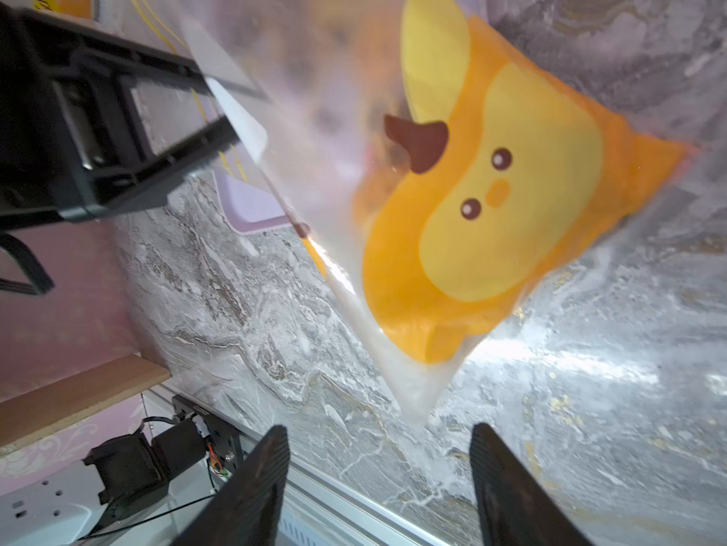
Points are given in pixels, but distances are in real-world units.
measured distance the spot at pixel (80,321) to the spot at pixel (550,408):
796 mm
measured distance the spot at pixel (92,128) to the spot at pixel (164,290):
434 mm
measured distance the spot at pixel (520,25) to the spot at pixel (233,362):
419 mm
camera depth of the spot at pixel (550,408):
175 mm
